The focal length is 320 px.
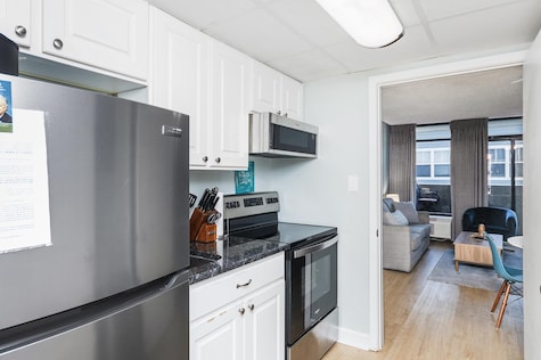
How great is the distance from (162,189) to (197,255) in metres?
0.65

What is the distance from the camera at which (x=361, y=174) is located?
96.0 inches

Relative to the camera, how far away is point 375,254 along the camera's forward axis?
238cm

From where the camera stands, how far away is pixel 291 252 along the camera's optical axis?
1917 mm

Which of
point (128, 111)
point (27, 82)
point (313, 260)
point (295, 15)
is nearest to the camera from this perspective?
point (27, 82)

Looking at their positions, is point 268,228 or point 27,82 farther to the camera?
point 268,228

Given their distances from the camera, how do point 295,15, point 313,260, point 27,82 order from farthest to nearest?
point 313,260, point 295,15, point 27,82

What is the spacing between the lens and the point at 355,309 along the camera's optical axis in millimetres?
2464

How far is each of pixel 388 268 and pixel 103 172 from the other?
432 cm

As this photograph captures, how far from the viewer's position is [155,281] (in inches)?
43.6

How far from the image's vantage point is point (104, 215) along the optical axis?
887 mm

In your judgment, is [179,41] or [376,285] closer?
[179,41]

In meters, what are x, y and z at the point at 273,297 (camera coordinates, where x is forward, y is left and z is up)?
(1.81, -0.02, -0.68)

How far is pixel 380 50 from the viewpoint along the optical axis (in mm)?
2046

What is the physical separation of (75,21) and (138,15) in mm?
301

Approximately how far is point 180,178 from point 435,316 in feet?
9.63

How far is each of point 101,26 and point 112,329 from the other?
1156 millimetres

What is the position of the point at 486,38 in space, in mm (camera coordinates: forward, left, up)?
(1864, -1281, 837)

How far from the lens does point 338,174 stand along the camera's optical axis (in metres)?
2.55

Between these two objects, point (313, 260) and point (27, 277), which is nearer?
point (27, 277)

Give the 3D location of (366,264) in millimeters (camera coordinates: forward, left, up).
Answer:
(2421, -741, -659)

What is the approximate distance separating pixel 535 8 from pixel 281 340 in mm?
2206

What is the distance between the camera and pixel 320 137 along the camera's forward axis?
104 inches
